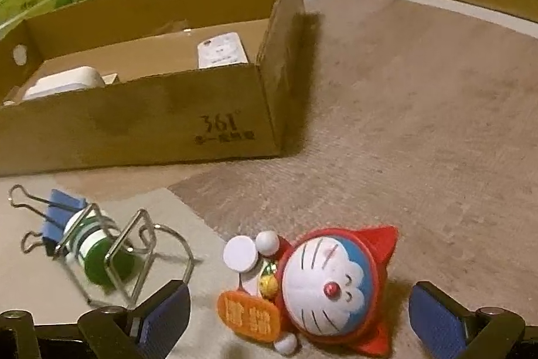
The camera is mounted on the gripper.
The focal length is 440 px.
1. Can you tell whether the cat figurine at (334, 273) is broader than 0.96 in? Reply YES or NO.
YES
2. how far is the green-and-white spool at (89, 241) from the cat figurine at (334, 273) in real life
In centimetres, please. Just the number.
12.8
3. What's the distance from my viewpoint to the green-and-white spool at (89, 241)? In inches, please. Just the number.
8.0
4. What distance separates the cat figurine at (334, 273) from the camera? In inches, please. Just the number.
6.2
